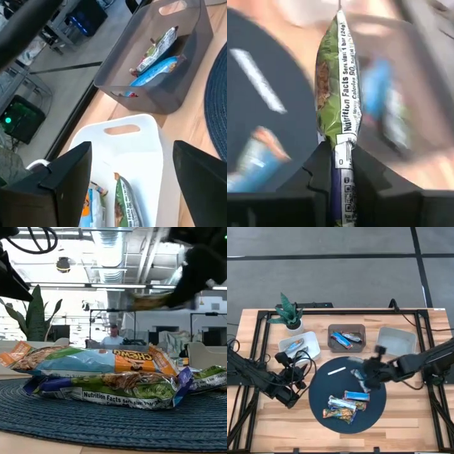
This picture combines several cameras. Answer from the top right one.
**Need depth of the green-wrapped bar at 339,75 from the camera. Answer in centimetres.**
9.7

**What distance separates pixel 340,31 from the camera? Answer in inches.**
4.2

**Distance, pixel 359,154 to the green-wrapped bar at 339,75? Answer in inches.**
1.5

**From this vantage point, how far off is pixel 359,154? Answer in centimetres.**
9.0

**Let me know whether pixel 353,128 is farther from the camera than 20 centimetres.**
no

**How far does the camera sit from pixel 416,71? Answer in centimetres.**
33.9

